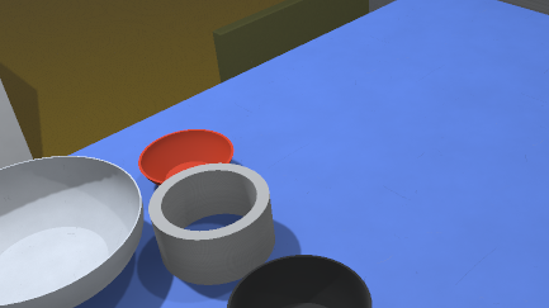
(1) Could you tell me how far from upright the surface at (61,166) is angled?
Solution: 7°
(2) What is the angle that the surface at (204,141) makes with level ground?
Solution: 56°
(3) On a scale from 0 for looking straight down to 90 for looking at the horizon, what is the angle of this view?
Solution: 55°
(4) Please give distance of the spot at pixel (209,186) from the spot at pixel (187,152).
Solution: 9.2 cm
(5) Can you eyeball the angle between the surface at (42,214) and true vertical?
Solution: 58°
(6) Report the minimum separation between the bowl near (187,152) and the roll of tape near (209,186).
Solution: 0.6 cm
